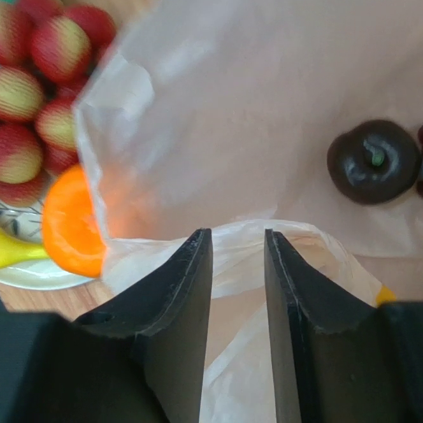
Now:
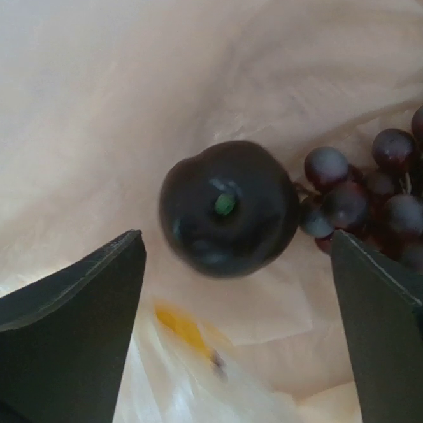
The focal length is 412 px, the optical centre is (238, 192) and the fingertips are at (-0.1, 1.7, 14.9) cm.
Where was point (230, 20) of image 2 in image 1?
[384, 62]
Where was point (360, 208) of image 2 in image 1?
out of view
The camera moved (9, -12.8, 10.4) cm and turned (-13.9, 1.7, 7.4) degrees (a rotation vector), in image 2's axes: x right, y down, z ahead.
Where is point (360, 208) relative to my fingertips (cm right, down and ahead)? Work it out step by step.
In image 1: out of view, so can't triangulate
Estimated depth ≈ 18.1 cm
Right of the camera = (x - centre x) · depth / focal length = (360 - 238) · 18.1 / 412 = 5.4 cm
Down from the camera = (y - centre y) · depth / focal length = (208 - 192) · 18.1 / 412 = 0.7 cm
From the fingertips = (right, down, depth) - fingertips = (5.4, 0.7, 18.1) - (-0.1, 1.7, 14.9) = (5.5, -1.0, 3.2) cm
Between the fingers? no
